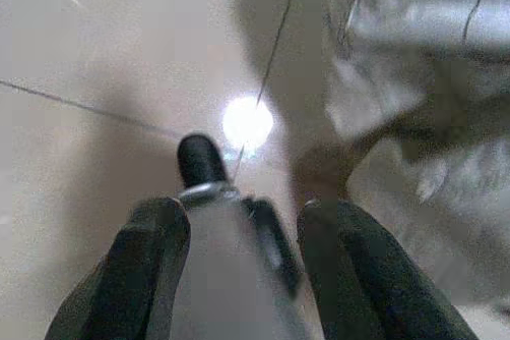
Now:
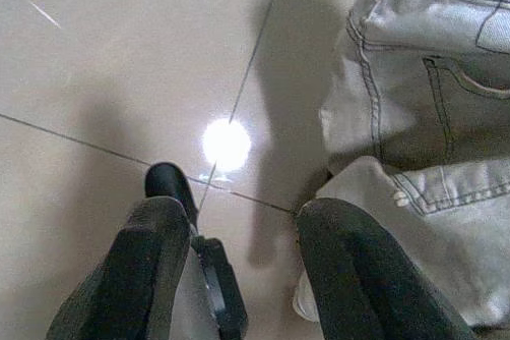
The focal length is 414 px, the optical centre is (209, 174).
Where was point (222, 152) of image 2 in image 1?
[254, 122]
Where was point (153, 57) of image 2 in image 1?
[180, 27]
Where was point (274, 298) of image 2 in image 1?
hidden
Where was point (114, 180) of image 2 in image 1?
[143, 153]
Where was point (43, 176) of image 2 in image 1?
[73, 151]
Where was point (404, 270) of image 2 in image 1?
on the gripper
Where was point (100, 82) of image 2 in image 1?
[126, 55]
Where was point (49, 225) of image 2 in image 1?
[81, 200]
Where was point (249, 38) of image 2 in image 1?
[277, 2]
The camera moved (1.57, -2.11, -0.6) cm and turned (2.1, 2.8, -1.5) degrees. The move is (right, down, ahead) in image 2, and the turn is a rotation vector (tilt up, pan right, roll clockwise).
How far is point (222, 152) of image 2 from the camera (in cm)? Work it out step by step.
In image 1: (254, 122)
Lens distortion: small
Without the rotation = (254, 122) rotated by (-2.1, -2.8, 1.5) degrees = (235, 138)
Disparity in y = 138 − 152 = -14 px
Pixels from centre = 138 − 174 = -36 px
Depth = (focal length × move down − pixels from centre × move ahead) ÷ disparity = (414 × (-2.11) − (-36) × (-0.6)) ÷ (-14) = (-873.54 − 21.6) ÷ (-14) = -895.14 ÷ (-14) = 63.9 cm
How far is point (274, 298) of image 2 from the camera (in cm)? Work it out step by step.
In image 1: hidden, so can't triangulate
Estimated depth ≈ 67.9 cm
